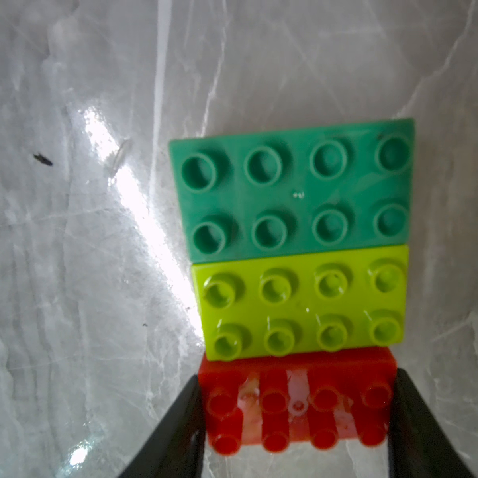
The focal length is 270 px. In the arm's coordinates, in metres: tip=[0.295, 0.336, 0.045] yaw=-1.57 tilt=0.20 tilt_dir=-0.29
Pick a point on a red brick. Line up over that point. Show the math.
Red brick: pixel (297, 414)
Where the gripper would land: (279, 391)
Gap right in the image ≈ 0.005 m
Gap up in the image ≈ 0.001 m
Image right, in the arm's axes = (cos(yaw), sin(yaw)) = (cos(-1.57), sin(-1.57)) = (0.001, -1.000)
Image up, in the arm's axes = (-sin(yaw), cos(yaw)) = (1.000, 0.001)
Move = gap right × image right + gap up × image up = 0.005 × (0.001, -1.000) + 0.001 × (1.000, 0.001) = (0.001, -0.005) m
Goal = tip + move = (0.295, 0.336) + (0.001, -0.005) = (0.296, 0.331) m
Length of the move = √(0.001² + (-0.005)²) = 0.005 m
Lined up before moving (within 0.02 m)? 0.005 < 0.02, so yes
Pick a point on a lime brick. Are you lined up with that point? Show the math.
Lime brick: pixel (303, 299)
Where the gripper would land: (279, 391)
Gap right in the image ≈ 0.006 m
Gap up in the image ≈ 0.038 m
Image right, in the arm's axes = (cos(yaw), sin(yaw)) = (cos(-1.57), sin(-1.57)) = (0.001, -1.000)
Image up, in the arm's axes = (-sin(yaw), cos(yaw)) = (1.000, 0.001)
Move = gap right × image right + gap up × image up = 0.006 × (0.001, -1.000) + 0.038 × (1.000, 0.001) = (0.038, -0.006) m
Goal = tip + move = (0.295, 0.336) + (0.038, -0.006) = (0.333, 0.330) m
Length of the move = √(0.038² + (-0.006)²) = 0.038 m
Lined up (within 0.02 m)? 0.038 ≥ 0.02, so no
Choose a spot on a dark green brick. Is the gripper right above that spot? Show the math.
Dark green brick: pixel (291, 188)
Where the gripper would land: (279, 391)
Gap right in the image ≈ 0.002 m
Gap up in the image ≈ 0.068 m
Image right, in the arm's axes = (cos(yaw), sin(yaw)) = (cos(-1.57), sin(-1.57)) = (0.001, -1.000)
Image up, in the arm's axes = (-sin(yaw), cos(yaw)) = (1.000, 0.001)
Move = gap right × image right + gap up × image up = 0.002 × (0.001, -1.000) + 0.068 × (1.000, 0.001) = (0.068, -0.002) m
Goal = tip + move = (0.295, 0.336) + (0.068, -0.002) = (0.363, 0.334) m
Length of the move = √(0.068² + (-0.002)²) = 0.068 m
Lined up (within 0.02 m)? 0.068 ≥ 0.02, so no
